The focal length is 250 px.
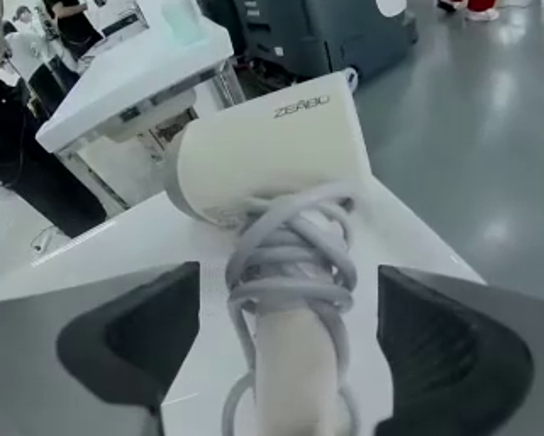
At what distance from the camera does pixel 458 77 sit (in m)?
0.82

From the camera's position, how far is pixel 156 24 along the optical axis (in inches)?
32.31

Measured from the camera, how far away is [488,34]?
0.90 m

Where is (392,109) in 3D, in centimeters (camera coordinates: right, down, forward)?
(45.6, -38.6, 83.6)

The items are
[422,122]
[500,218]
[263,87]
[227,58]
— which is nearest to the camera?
[227,58]

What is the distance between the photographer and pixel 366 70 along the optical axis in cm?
88.3

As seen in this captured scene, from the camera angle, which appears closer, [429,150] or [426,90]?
[429,150]

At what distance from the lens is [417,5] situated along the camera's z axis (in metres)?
1.29

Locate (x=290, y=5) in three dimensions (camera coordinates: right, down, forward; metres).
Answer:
(0.057, -0.692, 0.652)

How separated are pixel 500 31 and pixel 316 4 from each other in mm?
1264

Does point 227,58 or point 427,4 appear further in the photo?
point 427,4

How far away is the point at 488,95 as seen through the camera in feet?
2.37

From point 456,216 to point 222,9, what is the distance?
132.1 cm

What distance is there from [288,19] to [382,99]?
483mm

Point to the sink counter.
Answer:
(116,248)

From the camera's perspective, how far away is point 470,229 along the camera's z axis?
0.56 metres

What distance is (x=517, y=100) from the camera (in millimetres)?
663

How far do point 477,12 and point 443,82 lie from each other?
86.8cm
